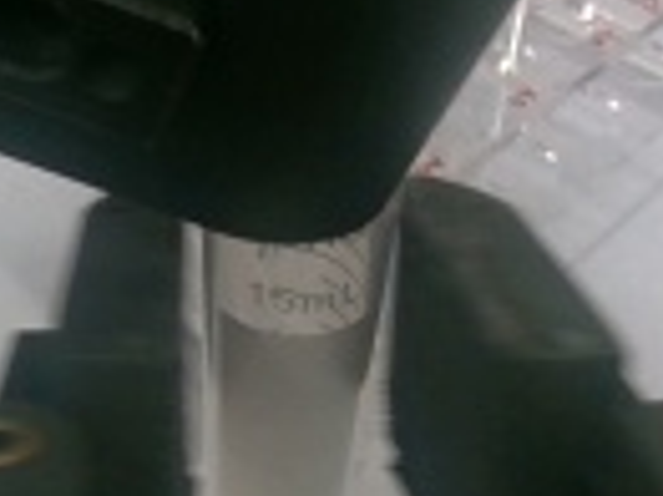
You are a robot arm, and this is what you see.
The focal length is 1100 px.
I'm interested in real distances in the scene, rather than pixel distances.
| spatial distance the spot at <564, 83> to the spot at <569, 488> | 5 inches |
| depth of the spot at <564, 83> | 8 inches |
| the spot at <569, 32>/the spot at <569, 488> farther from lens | the spot at <569, 32> |
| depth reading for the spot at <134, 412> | 3 inches |
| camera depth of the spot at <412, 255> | 4 inches |
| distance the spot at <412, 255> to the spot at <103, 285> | 1 inch |
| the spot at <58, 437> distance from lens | 3 inches |
